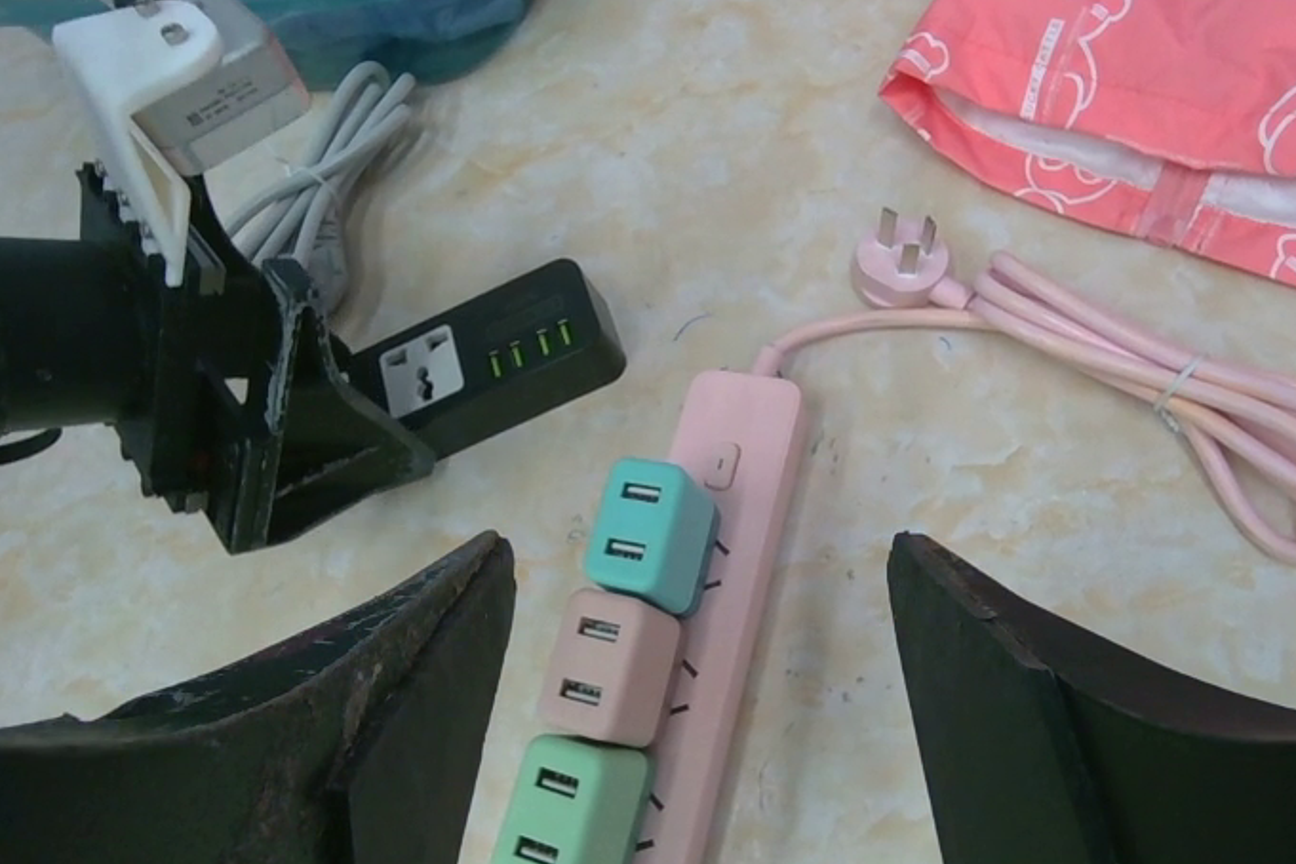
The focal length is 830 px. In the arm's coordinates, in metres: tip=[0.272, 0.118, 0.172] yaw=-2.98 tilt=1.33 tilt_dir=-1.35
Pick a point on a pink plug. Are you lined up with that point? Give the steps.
Pink plug: at (903, 255)
Going straight down, the gripper lands at: (819, 688)
Error right in the image: about 0.044 m
Error up in the image: about 0.153 m
Image right, in the arm's axes = (cos(yaw), sin(yaw)) = (cos(-2.98), sin(-2.98)) = (-0.987, -0.161)
Image up, in the arm's axes = (-sin(yaw), cos(yaw)) = (0.161, -0.987)
Move = error right * image right + error up * image up = 0.044 * (-0.987, -0.161) + 0.153 * (0.161, -0.987) = (-0.019, -0.158) m
New position = tip + move = (0.272, 0.118) + (-0.019, -0.158) = (0.253, -0.040) m
Length of the move = sqrt((-0.019)^2 + (-0.158)^2) = 0.159 m
Lined up (within 0.02 m)? 0.159 >= 0.02, so no
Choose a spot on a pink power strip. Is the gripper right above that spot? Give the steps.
Pink power strip: at (741, 429)
Going straight down, the gripper lands at: (819, 688)
Error right in the image: about -0.020 m
Error up in the image: about 0.087 m
Image right, in the arm's axes = (cos(yaw), sin(yaw)) = (cos(-2.98), sin(-2.98)) = (-0.987, -0.161)
Image up, in the arm's axes = (-sin(yaw), cos(yaw)) = (0.161, -0.987)
Move = error right * image right + error up * image up = -0.020 * (-0.987, -0.161) + 0.087 * (0.161, -0.987) = (0.034, -0.083) m
New position = tip + move = (0.272, 0.118) + (0.034, -0.083) = (0.306, 0.035) m
Length of the move = sqrt(0.034^2 + (-0.083)^2) = 0.090 m
Lined up (within 0.02 m)? 0.090 >= 0.02, so no
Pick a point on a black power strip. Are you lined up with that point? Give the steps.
Black power strip: at (533, 341)
Going straight down, the gripper lands at: (819, 688)
Error right in the image: about -0.106 m
Error up in the image: about 0.135 m
Image right, in the arm's axes = (cos(yaw), sin(yaw)) = (cos(-2.98), sin(-2.98)) = (-0.987, -0.161)
Image up, in the arm's axes = (-sin(yaw), cos(yaw)) = (0.161, -0.987)
Move = error right * image right + error up * image up = -0.106 * (-0.987, -0.161) + 0.135 * (0.161, -0.987) = (0.126, -0.116) m
New position = tip + move = (0.272, 0.118) + (0.126, -0.116) = (0.398, 0.002) m
Length of the move = sqrt(0.126^2 + (-0.116)^2) = 0.171 m
Lined up (within 0.02 m)? 0.171 >= 0.02, so no
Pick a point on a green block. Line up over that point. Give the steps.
Green block: at (568, 838)
Going straight down, the gripper lands at: (819, 688)
Error right in the image: about -0.060 m
Error up in the image: about -0.048 m
Image right, in the arm's axes = (cos(yaw), sin(yaw)) = (cos(-2.98), sin(-2.98)) = (-0.987, -0.161)
Image up, in the arm's axes = (-sin(yaw), cos(yaw)) = (0.161, -0.987)
Move = error right * image right + error up * image up = -0.060 * (-0.987, -0.161) + (-0.048) * (0.161, -0.987) = (0.051, 0.057) m
New position = tip + move = (0.272, 0.118) + (0.051, 0.057) = (0.323, 0.175) m
Length of the move = sqrt(0.051^2 + 0.057^2) = 0.076 m
Lined up before moving (within 0.02 m)? 0.076 >= 0.02, so no
